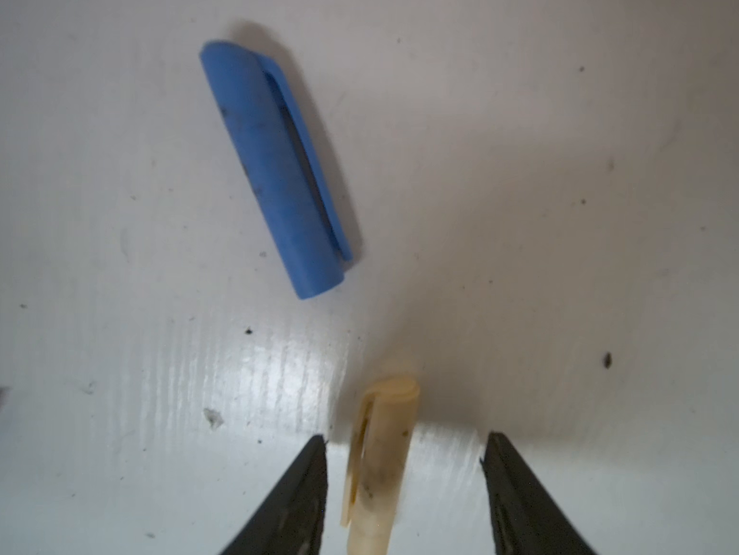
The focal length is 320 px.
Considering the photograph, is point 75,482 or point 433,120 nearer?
point 433,120

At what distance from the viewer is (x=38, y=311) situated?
0.343 feet

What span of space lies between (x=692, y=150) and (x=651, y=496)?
10.3 cm

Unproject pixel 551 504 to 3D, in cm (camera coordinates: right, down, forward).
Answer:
(3.8, 4.4, 6.3)

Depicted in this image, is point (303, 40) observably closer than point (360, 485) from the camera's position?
Yes

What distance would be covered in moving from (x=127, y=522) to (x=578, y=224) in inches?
6.67

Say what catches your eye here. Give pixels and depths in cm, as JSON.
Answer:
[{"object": "stubby blue cap", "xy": [279, 170], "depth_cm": 7.7}]

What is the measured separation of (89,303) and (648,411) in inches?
6.69

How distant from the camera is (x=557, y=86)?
75mm

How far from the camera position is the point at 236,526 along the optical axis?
0.12m

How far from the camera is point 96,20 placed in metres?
0.08

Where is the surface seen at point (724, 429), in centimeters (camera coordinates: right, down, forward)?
(11.3, 4.5, 9.0)

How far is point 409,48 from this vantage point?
0.253ft

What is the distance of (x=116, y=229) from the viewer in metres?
0.10

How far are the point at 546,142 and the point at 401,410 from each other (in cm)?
7.9

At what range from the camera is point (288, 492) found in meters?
0.08

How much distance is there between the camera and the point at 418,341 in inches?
3.76
